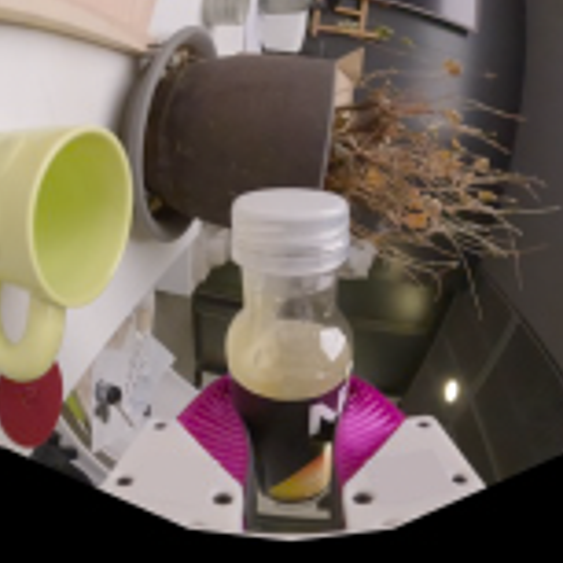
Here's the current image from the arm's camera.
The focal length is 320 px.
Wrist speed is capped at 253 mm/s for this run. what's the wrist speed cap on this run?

The wrist speed cap is 253 mm/s.

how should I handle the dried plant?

Avoid the brittle stems; hold the pot.

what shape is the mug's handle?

It's a curved loop.

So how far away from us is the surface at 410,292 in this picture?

10 feet

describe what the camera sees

A gripper with magenta ridged pads holds a small bottle with a white cap, with a yellow-green mug and a dark pot of dried plants nearby, seen sideways.

